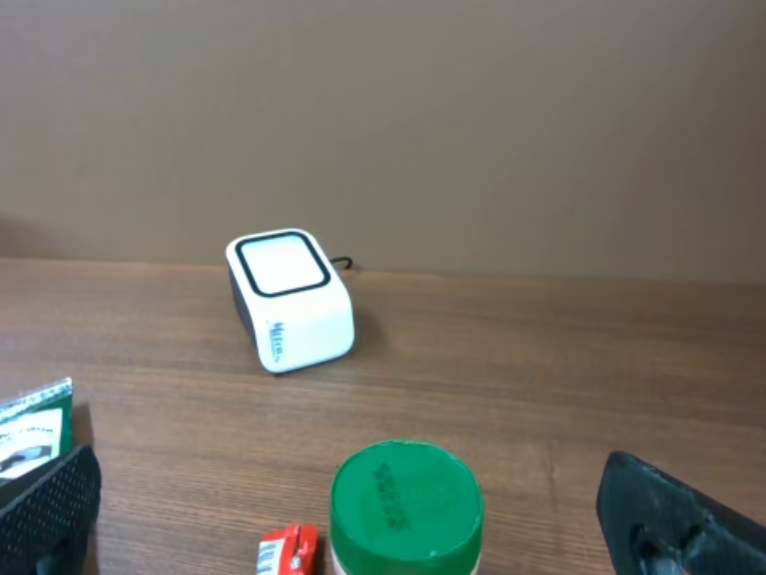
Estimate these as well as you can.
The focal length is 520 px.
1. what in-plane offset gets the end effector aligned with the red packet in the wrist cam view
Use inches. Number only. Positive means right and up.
[-1.4, -7.0]
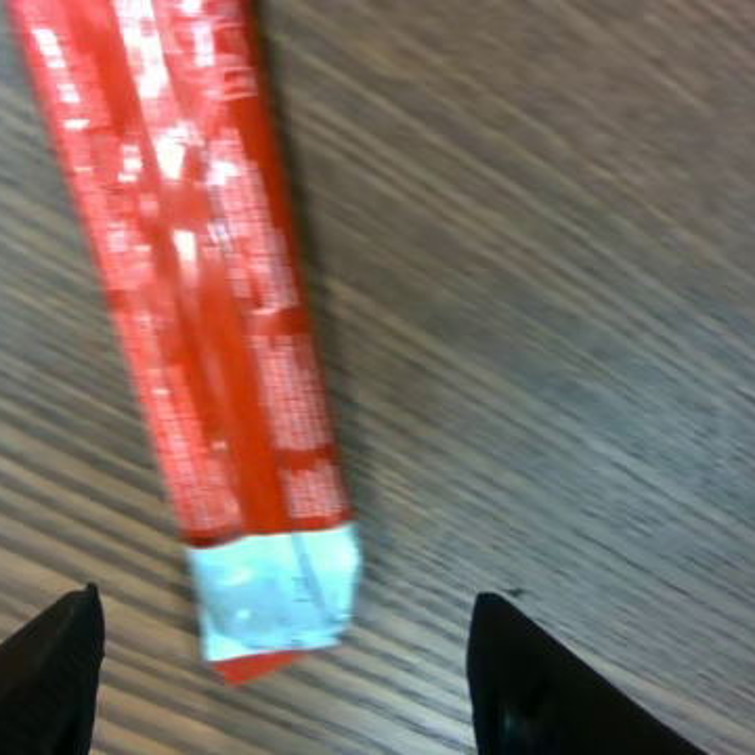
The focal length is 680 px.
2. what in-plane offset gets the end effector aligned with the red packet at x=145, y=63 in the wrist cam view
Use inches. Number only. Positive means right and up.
[-0.7, +2.8]
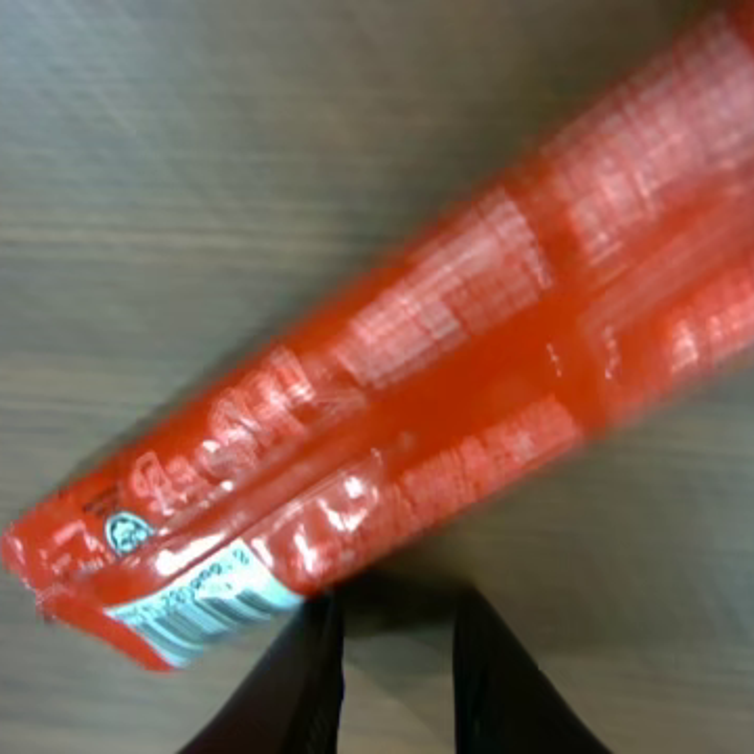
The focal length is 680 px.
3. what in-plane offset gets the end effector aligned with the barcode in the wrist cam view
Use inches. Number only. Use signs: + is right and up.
[-0.8, +0.4]
